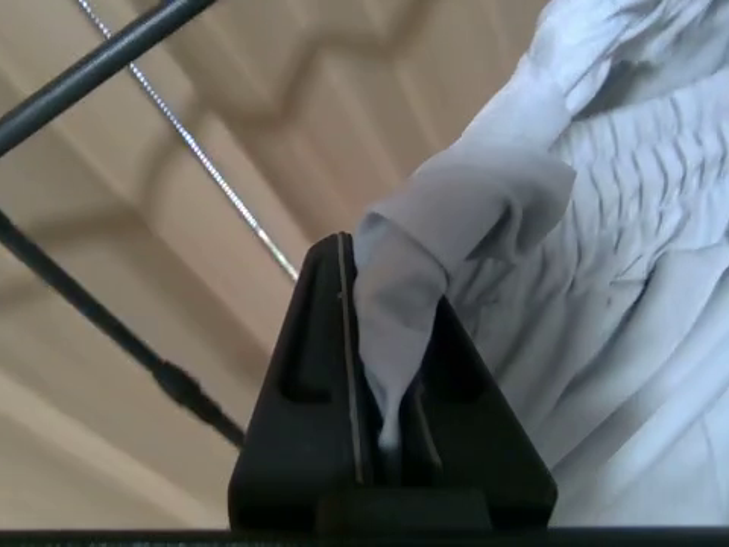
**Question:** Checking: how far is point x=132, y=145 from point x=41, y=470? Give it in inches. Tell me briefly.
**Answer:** It's about 23.1 in.

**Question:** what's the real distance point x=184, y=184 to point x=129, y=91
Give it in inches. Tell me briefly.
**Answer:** Approximately 4.9 in.

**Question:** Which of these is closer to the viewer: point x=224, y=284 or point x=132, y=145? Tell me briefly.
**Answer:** Point x=132, y=145 is the nearer one.

